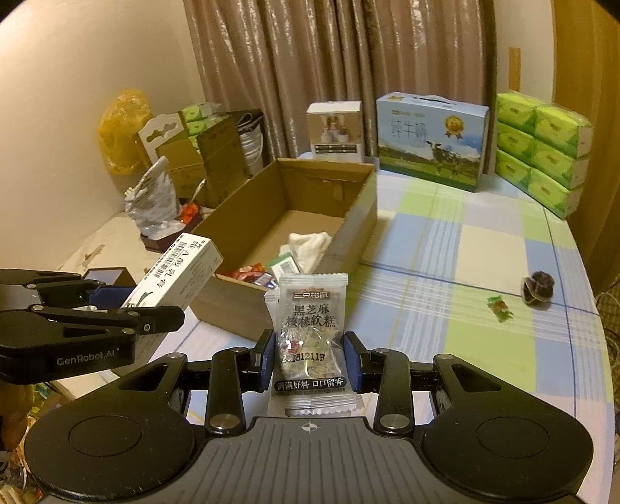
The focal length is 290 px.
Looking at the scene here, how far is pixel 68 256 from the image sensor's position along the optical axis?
122.2cm

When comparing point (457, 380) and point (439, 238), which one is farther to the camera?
point (439, 238)

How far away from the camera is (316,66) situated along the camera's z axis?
53.25 inches

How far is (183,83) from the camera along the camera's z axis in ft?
5.416

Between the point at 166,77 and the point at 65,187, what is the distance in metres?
1.018

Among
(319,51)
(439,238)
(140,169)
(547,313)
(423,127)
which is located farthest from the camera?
(140,169)

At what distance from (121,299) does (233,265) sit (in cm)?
33.0

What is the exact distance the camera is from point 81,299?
0.168 m

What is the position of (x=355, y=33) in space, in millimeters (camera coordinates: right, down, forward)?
(242, -1221, 1132)

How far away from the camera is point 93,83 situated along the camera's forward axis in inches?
41.01

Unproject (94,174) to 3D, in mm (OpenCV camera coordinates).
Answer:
(-1244, -541, 1277)

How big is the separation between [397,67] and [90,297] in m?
1.630

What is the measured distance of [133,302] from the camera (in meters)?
0.189

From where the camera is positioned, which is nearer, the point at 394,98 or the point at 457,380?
the point at 457,380

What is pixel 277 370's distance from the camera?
126 millimetres

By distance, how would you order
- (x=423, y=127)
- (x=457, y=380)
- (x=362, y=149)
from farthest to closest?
(x=362, y=149)
(x=423, y=127)
(x=457, y=380)

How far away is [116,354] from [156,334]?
61 mm

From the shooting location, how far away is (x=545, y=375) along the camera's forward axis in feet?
0.934

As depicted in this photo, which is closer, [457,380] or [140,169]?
[457,380]

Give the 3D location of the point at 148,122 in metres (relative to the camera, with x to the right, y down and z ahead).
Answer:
(-0.867, -0.785, 1.249)

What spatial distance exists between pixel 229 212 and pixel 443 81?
1.392 m

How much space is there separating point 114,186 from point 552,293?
1989 millimetres

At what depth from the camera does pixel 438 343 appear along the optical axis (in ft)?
1.199
